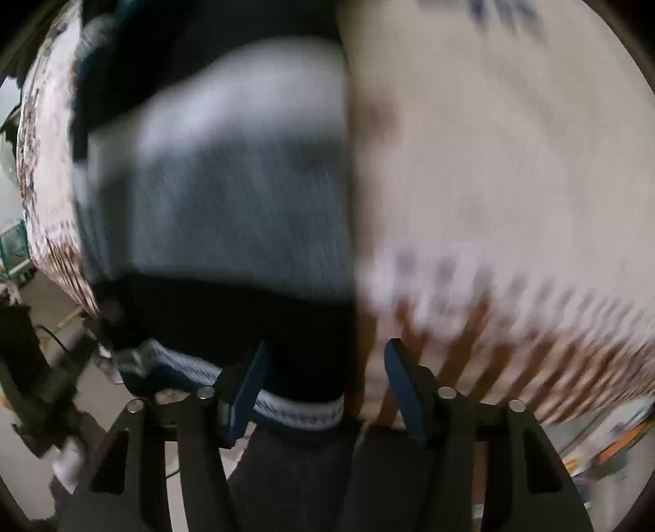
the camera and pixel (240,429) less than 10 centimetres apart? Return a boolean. true
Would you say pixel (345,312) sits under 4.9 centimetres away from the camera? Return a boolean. false
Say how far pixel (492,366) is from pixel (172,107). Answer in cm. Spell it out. twenty centimetres
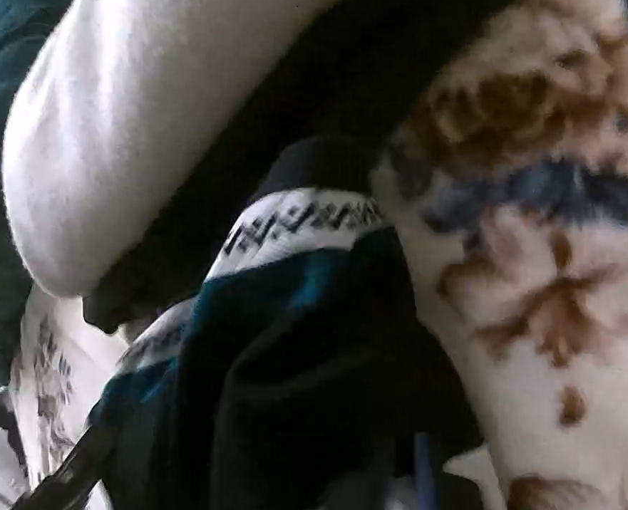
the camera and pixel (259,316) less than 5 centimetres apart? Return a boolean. false
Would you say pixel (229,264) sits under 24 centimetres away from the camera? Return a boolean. true
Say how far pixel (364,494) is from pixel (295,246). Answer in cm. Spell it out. six centimetres
